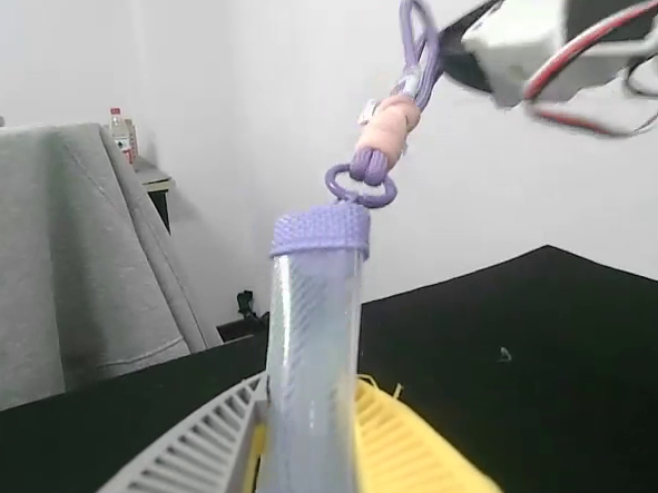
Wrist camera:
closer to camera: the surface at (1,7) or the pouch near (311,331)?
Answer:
The pouch near (311,331)
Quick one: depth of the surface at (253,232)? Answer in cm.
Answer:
204.4 cm
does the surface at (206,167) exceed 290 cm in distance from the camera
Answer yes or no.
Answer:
No
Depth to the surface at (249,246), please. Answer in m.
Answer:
2.088 m
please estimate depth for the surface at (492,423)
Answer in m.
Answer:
0.399 m
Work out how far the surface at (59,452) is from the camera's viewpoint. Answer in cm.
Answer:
39.6 cm
